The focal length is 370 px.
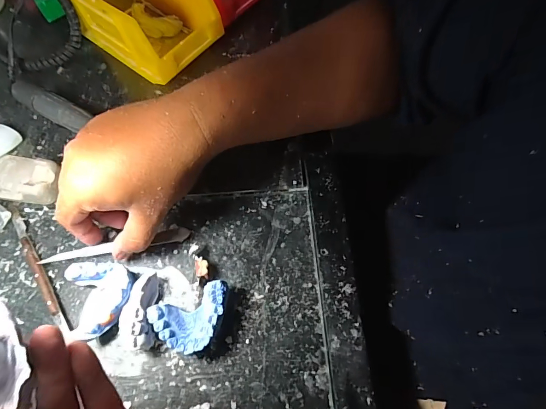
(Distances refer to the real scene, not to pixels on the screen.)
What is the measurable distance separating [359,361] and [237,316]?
0.108m

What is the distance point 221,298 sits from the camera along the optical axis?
30.2cm

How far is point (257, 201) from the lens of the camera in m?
0.364

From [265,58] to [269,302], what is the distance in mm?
215

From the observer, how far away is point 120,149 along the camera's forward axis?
0.884ft

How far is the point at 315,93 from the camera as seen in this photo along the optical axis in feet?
1.076

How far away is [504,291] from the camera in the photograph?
0.257 meters

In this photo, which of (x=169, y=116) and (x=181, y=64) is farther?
(x=181, y=64)

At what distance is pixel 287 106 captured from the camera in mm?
314

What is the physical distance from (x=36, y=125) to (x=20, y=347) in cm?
32.0

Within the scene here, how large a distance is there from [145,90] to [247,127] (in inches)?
7.72

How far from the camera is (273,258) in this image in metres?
0.339

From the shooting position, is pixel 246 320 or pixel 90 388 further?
pixel 246 320

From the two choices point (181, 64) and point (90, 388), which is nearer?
point (90, 388)

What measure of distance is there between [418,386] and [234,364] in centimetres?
16.2

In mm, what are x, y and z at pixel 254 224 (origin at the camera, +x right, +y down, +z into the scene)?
(-18, 20, 354)

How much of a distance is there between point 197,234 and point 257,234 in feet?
0.190

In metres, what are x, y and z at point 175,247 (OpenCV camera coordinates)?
(-0.093, 0.041, 0.347)

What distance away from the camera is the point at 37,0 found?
443mm

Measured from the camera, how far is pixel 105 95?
0.433 metres

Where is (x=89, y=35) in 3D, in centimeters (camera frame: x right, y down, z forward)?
(-23.4, -21.5, 46.4)

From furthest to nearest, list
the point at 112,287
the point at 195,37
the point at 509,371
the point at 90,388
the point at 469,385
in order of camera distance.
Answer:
1. the point at 195,37
2. the point at 112,287
3. the point at 469,385
4. the point at 509,371
5. the point at 90,388

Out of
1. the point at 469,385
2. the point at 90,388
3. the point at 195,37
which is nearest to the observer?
the point at 90,388
